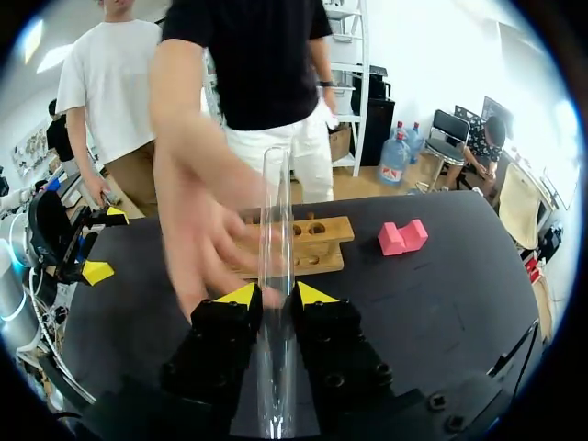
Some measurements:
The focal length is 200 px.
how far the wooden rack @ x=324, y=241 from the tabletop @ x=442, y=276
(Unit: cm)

It's about 24.6 cm.

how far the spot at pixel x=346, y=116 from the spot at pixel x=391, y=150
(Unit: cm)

It's about 48.2 cm.

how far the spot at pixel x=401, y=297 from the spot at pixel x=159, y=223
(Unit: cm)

It's about 49.2 cm.

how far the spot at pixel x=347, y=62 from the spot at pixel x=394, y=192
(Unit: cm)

It's about 114.7 cm.

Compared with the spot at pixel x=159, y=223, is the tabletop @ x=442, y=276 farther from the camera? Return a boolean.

false

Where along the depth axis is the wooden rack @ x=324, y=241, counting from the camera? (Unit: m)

The camera is 0.225 m from the wooden rack @ x=324, y=241.

